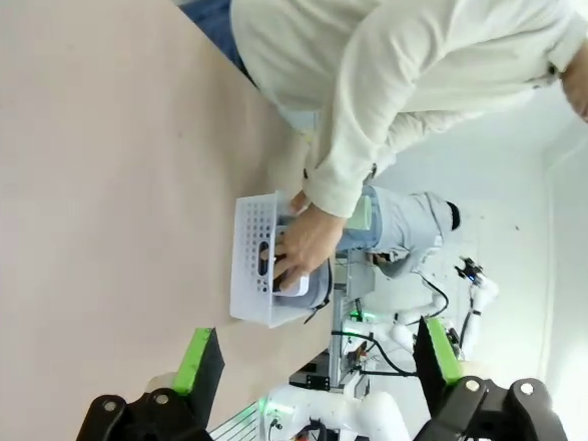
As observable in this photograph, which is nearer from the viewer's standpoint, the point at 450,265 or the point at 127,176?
the point at 127,176

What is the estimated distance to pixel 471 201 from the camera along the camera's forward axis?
3422 millimetres

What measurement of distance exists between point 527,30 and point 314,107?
45.6 cm

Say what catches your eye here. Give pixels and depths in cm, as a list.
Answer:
- basket (253, 266): 56.2 cm

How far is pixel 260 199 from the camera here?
57.4cm

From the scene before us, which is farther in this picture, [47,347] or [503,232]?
[503,232]

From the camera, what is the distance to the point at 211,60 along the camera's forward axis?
1.671 feet

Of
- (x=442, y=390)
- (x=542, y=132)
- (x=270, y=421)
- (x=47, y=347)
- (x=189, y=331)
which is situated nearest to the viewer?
(x=442, y=390)

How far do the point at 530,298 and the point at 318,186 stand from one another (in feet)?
11.273

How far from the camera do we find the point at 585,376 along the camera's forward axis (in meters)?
2.096

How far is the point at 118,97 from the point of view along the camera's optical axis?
0.341 metres

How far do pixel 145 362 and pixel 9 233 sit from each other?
0.223 metres

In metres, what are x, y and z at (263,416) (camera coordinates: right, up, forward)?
(-0.094, -0.600, 0.998)

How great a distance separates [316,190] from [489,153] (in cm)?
362.7

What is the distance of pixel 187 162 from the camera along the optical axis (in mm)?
465

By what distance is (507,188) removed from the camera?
3284 millimetres

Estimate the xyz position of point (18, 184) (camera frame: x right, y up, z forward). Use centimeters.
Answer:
(-22.4, 3.1, 23.4)

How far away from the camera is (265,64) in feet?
2.121
